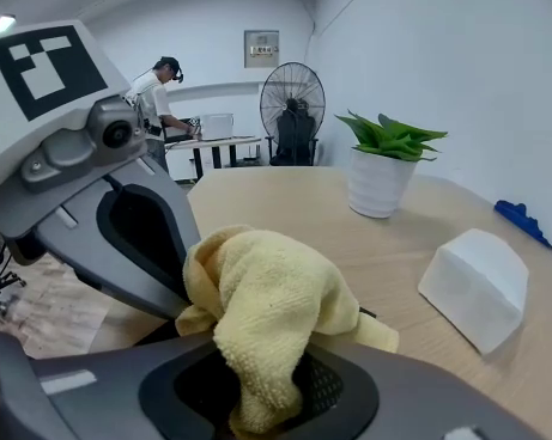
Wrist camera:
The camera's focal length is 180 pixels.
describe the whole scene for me A gripper is holding a bunched yellow cloth over a light wood-look table, with a potted plant and a white angular object nearby. Behind it, a person in a dark cap stands at another table, near a big fan and a dark chair. The walls are white.
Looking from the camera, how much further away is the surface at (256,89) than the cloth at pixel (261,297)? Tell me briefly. The surface at (256,89) is farther by 2.27 m.
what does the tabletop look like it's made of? It looks like light wood or a wood-grain laminate.
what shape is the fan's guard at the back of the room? round, slightly oval from this angle
